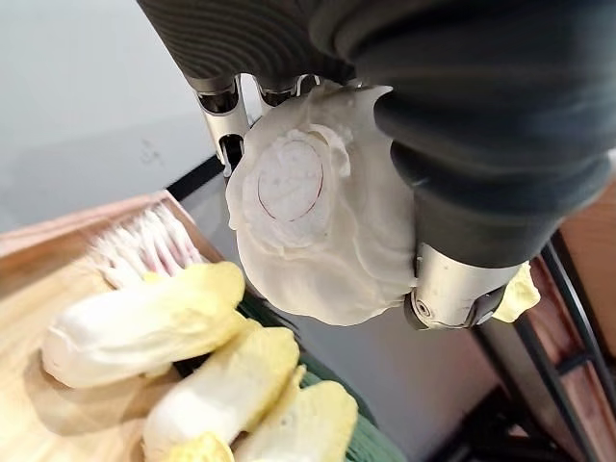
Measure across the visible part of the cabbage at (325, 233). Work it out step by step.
True span ≈ 8.0 cm
Endpoints: (296, 99), (346, 326)
Apparent span = sqrt((346 - 296)^2 + (326 - 99)^2) = 232 px
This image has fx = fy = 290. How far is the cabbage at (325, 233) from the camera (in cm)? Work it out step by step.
Depth = focal length * true span / apparent span = 290 * 8.0 / 232 = 10.0 cm
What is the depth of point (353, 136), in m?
0.09
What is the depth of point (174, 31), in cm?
7.6
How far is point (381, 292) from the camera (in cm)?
9.3
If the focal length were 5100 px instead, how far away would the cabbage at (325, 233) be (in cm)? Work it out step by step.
Depth = focal length * true span / apparent span = 5100 * 8.0 / 232 = 175.9 cm
